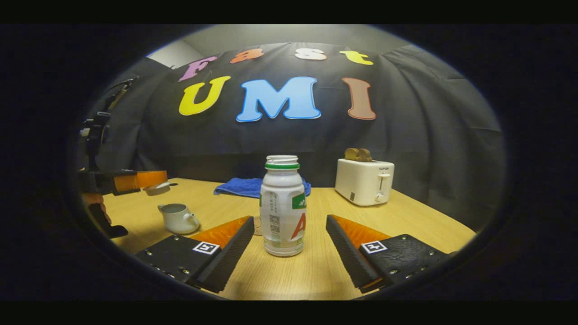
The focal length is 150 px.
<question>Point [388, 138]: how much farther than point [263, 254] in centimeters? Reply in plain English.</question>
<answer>It's 33.2 centimetres farther away.</answer>
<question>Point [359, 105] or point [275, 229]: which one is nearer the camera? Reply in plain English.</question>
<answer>It looks like point [275, 229] is nearer.</answer>
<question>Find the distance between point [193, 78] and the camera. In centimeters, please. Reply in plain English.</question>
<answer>Depth: 54.9 centimetres.</answer>
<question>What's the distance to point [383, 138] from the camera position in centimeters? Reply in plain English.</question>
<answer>52.5 centimetres.</answer>
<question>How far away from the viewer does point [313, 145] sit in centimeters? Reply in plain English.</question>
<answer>I'd say 56.2 centimetres.</answer>
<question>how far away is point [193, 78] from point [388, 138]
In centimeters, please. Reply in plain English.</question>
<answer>Estimated: 108.4 centimetres.</answer>
